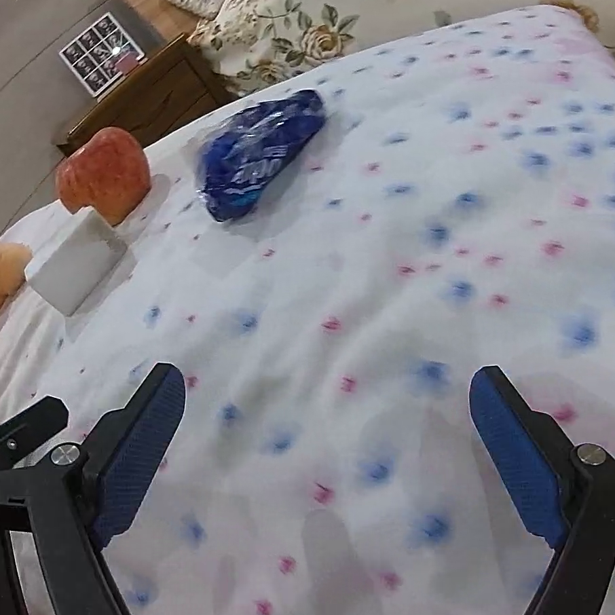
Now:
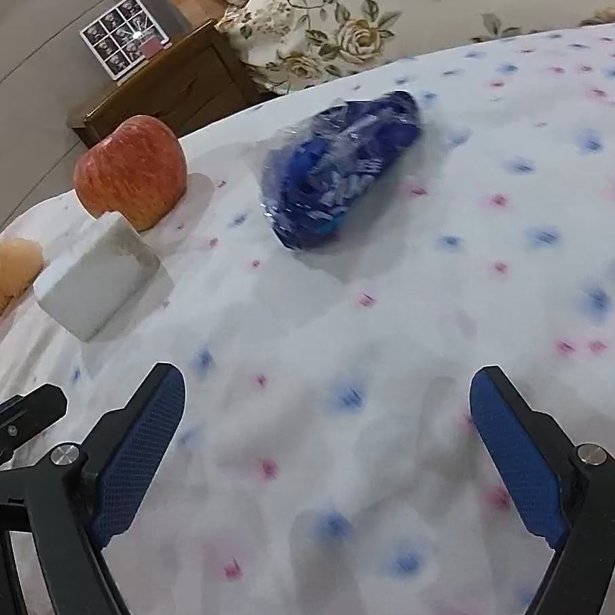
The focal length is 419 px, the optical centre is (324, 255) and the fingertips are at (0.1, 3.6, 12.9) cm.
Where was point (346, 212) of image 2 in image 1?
[260, 189]
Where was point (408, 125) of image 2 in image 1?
[311, 117]
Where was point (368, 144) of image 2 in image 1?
[273, 134]
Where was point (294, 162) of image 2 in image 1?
[212, 152]
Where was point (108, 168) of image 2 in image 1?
[82, 172]
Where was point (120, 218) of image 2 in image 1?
[92, 211]
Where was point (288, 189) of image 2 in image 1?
[210, 174]
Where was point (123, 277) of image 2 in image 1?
[96, 259]
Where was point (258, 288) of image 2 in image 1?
[196, 254]
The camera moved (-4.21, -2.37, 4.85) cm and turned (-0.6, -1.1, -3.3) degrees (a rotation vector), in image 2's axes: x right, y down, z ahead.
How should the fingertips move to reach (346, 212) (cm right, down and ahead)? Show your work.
Same point in image 1: (260, 189)
Lens distortion: small
Without the rotation = (260, 189) rotated by (0.6, 1.1, 3.3) degrees = (272, 181)
Shift in x = 272 - 346 = -74 px
Pixels from centre = 272 - 324 = -52 px
Depth = (focal length * move right - pixels from centre * move ahead) / shift = (419 * (-4.21) - (-52) * 4.85) / (-74) = (-1763.99 - (-252.2)) / (-74) = -1511.79 / (-74) = 20.4 cm
Right of the camera = (x - centre x) * depth / focal length = (346 - 324) * 20.4 / 419 = 1.1 cm
Down from the camera = (y - centre y) * depth / focal length = (212 - 255) * 20.4 / 419 = -2.1 cm
From the fingertips = (right, down, depth) - fingertips = (1.1, -2.1, 20.4) - (0.1, 3.6, 12.9) = (1.0, -5.7, 7.5) cm
Would the fingertips close on that exact spot? no
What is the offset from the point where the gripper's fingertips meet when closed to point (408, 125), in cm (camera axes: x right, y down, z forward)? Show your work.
Same point in image 1: (311, 117)
Lens distortion: small
Without the rotation = (311, 117) rotated by (0.6, 1.1, 3.3) degrees = (327, 112)
Shift in x = 327 - 408 = -81 px
Pixels from centre = 327 - 324 = 3 px
Depth = (focal length * move right - pixels from centre * move ahead) / shift = (419 * (-4.21) - 3 * 4.85) / (-81) = (-1763.99 - 14.55) / (-81) = -1778.54 / (-81) = 22.0 cm
Right of the camera ≈ 4.6 cm
Down from the camera ≈ -7.1 cm
From the fingertips = (right, down, depth) - fingertips = (4.6, -7.1, 22.0) - (0.1, 3.6, 12.9) = (4.5, -10.7, 9.1) cm
Would the fingertips close on that exact spot? no
